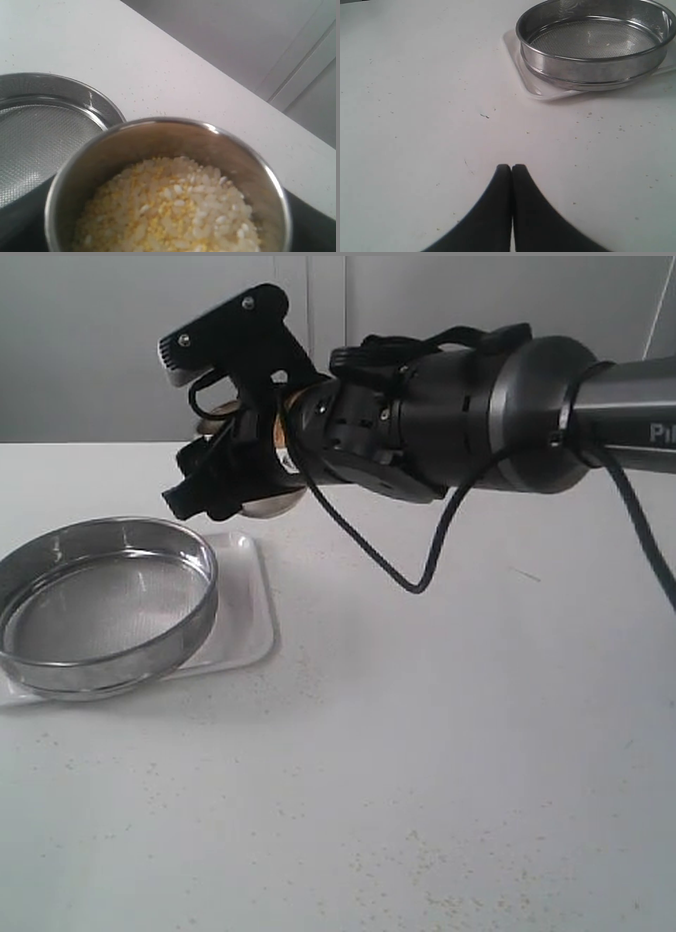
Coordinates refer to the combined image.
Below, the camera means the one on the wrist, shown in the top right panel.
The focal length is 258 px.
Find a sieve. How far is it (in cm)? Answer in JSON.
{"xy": [592, 65], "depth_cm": 28.7}
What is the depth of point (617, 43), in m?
0.391
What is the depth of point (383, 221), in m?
0.238
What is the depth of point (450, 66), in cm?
41.8
